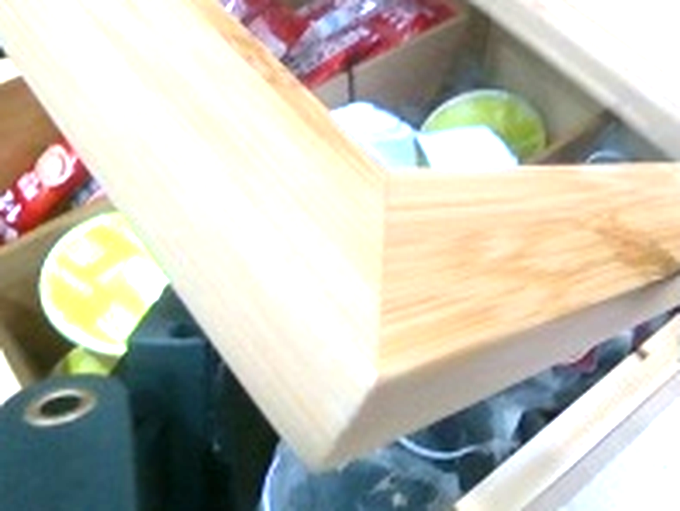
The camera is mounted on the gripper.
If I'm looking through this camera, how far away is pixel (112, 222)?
Pixel (112, 222) sits about 23.7cm away.
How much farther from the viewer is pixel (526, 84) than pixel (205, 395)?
Around 20.8cm deeper.
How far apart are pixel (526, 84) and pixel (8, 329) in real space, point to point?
Looks like 19.9cm.
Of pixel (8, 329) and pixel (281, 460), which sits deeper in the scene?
The more distant is pixel (8, 329).
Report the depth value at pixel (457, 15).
Somewhere near 28.8cm.
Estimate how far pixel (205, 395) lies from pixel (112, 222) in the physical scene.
That's roughly 17.2cm.
